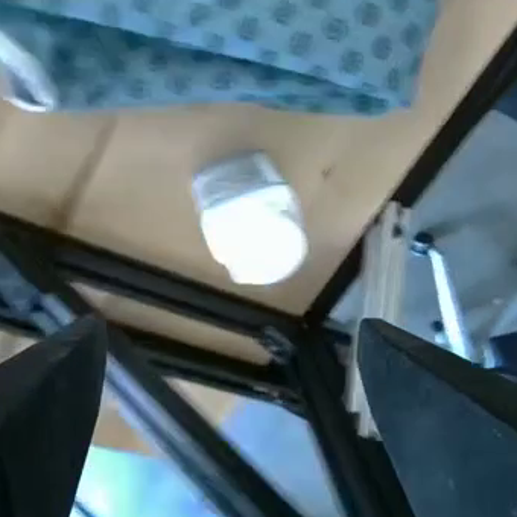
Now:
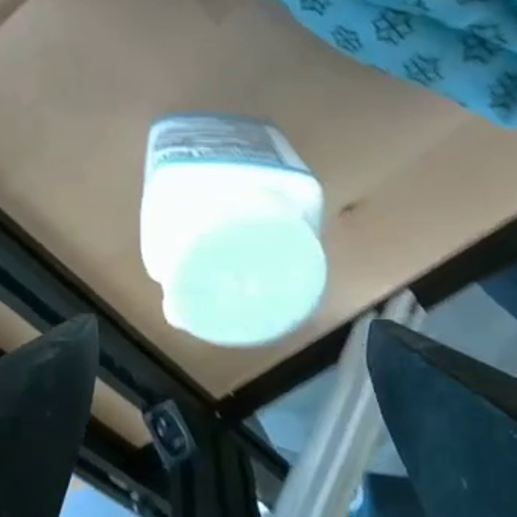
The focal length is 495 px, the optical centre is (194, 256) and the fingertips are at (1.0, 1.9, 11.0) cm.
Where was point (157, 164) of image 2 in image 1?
[205, 208]
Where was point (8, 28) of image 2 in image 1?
[103, 163]
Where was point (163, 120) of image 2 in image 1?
[198, 175]
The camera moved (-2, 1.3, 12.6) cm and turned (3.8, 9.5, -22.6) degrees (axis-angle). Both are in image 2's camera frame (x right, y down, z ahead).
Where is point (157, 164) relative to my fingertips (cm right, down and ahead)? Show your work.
In image 1: (205, 208)
Lens distortion: small
Corrected for the turn = (205, 208) rotated by (-3.8, -9.5, 22.6) degrees = (136, 232)
Shift in y = 232 - 164 = 68 px
Pixels from centre = 232 - 256 = -24 px
Depth = (focal length * move down - pixels from centre * move ahead) / shift = (495 * 1.3 - (-24) * 12.6) / 68 = (643.5 - (-302.4)) / 68 = 945.9 / 68 = 13.9 cm
Right of the camera = (x - centre x) * depth / focal length = (157 - 194) * 13.9 / 495 = -1.0 cm
Down from the camera = (y - centre y) * depth / focal length = (164 - 256) * 13.9 / 495 = -2.6 cm
From the fingertips = (right, down, depth) - fingertips = (-1.0, -2.6, 13.9) - (1.0, 1.9, 11.0) = (-2.0, -4.5, 2.9) cm
Between the fingers? no
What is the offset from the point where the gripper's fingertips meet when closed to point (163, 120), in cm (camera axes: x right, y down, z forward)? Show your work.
In image 1: (198, 175)
Lens distortion: small
Corrected for the turn = (198, 175) rotated by (-3.8, -9.5, 22.6) degrees = (142, 199)
Shift in y = 199 - 120 = 79 px
Pixels from centre = 199 - 256 = -57 px
Depth = (focal length * move down - pixels from centre * move ahead) / shift = (495 * 1.3 - (-57) * 12.6) / 79 = (643.5 - (-718.2)) / 79 = 1361.7 / 79 = 17.2 cm
Right of the camera = (x - centre x) * depth / focal length = (163 - 194) * 17.2 / 495 = -1.1 cm
Down from the camera = (y - centre y) * depth / focal length = (120 - 256) * 17.2 / 495 = -4.7 cm
From the fingertips = (right, down, depth) - fingertips = (-1.1, -4.7, 17.2) - (1.0, 1.9, 11.0) = (-2.1, -6.6, 6.2) cm
Between the fingers? no
